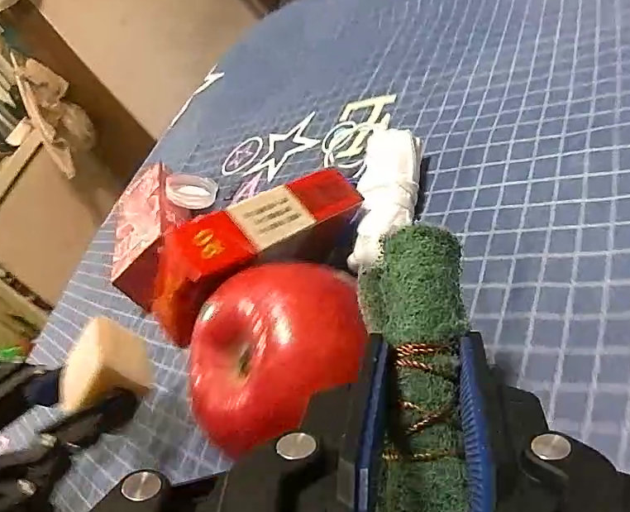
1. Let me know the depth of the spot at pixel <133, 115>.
1468 mm
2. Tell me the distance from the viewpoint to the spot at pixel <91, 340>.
220 mm
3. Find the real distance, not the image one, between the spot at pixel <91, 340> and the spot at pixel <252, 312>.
110 mm
